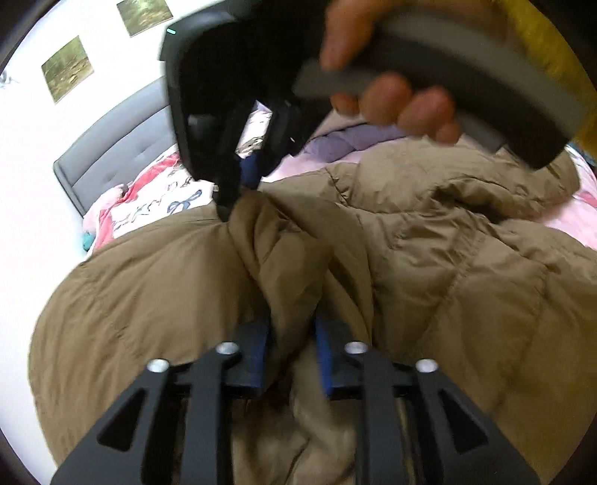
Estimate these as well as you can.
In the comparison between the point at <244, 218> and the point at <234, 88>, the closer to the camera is the point at <234, 88>.
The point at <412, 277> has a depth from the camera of 0.141 m.
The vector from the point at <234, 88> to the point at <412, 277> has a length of 0.152 m.
